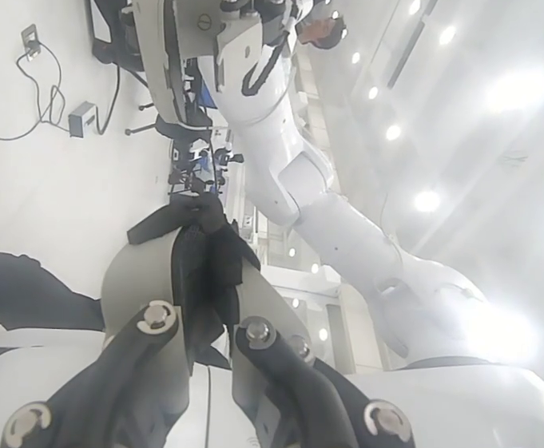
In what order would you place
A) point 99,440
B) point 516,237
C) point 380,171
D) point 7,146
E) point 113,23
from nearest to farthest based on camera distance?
1. point 99,440
2. point 7,146
3. point 113,23
4. point 516,237
5. point 380,171

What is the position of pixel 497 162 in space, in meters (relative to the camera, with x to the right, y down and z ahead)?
(2.531, -0.686, 4.651)

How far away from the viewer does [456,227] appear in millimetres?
5050

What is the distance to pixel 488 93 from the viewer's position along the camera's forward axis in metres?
4.807

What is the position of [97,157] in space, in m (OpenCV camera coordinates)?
(-1.256, -0.466, 2.377)

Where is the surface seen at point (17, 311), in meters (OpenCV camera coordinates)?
(-0.648, 0.224, 0.798)

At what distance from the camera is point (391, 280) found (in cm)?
52.5

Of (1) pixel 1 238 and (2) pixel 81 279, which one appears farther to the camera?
(2) pixel 81 279

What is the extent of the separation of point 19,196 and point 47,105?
479mm

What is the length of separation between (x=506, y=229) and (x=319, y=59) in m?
4.490

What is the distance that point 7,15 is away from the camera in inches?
49.75

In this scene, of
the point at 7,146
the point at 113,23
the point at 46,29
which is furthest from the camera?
the point at 113,23

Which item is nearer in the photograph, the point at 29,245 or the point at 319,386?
the point at 319,386

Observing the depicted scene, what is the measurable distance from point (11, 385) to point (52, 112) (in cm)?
183.4

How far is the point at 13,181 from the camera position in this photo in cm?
145.8

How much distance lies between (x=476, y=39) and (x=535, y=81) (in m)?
1.059

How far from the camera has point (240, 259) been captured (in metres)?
0.121

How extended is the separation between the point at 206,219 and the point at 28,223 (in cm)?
191.4

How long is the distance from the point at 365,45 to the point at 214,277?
7476 millimetres

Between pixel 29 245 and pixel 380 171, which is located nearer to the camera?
pixel 29 245

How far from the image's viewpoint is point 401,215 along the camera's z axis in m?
5.826

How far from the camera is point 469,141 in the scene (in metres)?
4.964

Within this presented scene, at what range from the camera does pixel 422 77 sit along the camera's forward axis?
570.0cm
